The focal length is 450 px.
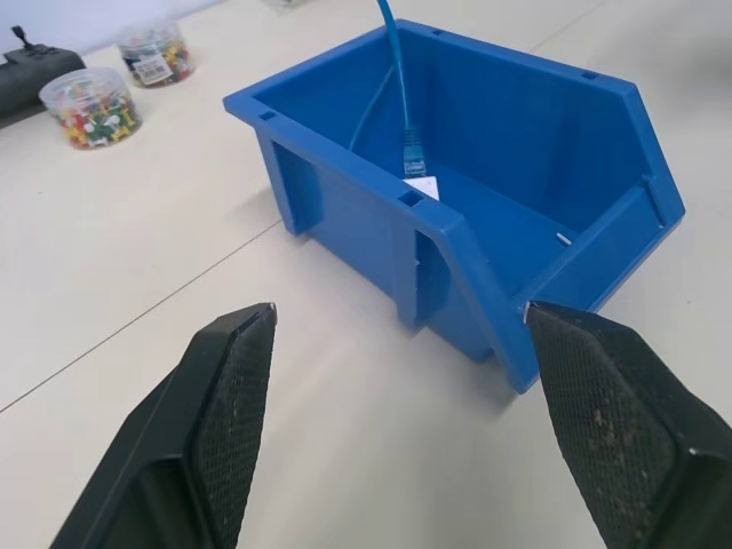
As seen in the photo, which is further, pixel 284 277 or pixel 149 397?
pixel 284 277

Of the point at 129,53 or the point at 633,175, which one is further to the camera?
the point at 129,53

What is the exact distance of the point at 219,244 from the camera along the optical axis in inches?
11.40

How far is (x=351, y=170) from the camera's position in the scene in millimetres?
179

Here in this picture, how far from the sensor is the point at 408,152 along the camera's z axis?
0.299m

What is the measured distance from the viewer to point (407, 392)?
8.09 inches

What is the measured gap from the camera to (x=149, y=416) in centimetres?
6.3

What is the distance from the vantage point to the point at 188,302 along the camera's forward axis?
0.855 feet

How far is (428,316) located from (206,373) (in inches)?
6.26

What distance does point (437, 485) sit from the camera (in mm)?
177

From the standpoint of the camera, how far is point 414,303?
204 mm

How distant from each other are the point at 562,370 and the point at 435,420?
11.9cm

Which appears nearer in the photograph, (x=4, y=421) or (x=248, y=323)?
(x=248, y=323)

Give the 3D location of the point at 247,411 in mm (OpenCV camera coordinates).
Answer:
(-21, 24, 79)

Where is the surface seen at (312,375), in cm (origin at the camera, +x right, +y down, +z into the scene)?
(-2.6, 4.8, 21.7)

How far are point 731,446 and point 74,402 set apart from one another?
26.1 cm

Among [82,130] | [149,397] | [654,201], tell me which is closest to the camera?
[149,397]

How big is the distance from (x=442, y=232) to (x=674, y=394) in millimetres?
94

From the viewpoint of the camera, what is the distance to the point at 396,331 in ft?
0.750

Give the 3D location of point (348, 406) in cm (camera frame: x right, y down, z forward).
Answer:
(-0.8, 5.9, 20.5)

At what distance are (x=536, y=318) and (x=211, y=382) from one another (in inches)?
2.64

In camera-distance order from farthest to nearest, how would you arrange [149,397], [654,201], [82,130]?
[82,130], [654,201], [149,397]

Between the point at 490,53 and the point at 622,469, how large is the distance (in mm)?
227
